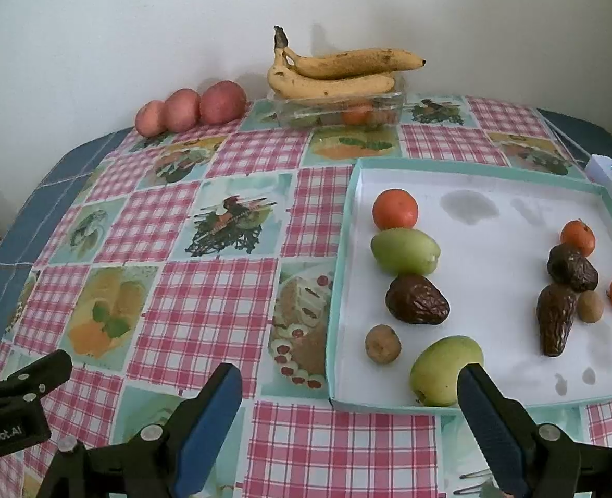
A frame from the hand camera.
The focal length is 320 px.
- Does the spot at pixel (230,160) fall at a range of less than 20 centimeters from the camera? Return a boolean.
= False
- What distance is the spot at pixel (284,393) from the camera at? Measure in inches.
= 8
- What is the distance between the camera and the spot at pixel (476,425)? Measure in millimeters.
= 77
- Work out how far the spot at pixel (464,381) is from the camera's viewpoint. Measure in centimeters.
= 9
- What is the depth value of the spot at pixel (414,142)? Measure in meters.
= 0.36
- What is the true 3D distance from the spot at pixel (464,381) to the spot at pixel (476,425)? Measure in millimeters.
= 17
